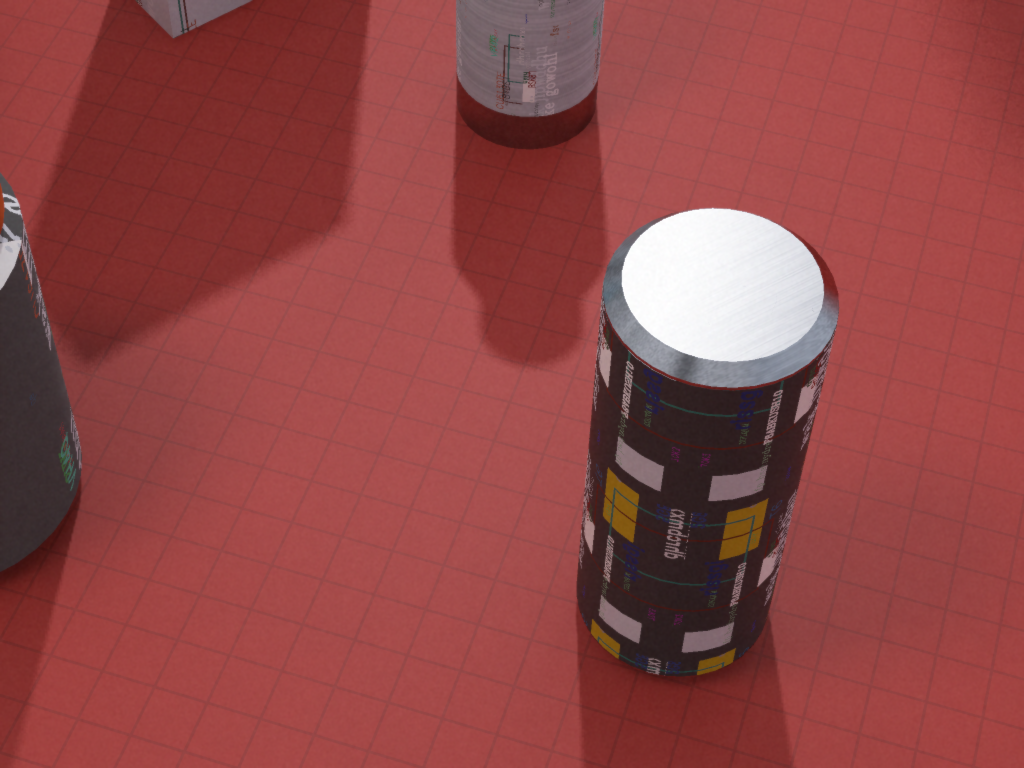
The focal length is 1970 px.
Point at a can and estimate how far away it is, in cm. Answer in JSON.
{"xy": [699, 434], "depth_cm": 43.9}
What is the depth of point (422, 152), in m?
0.648
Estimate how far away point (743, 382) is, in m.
0.425
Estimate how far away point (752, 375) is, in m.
0.425
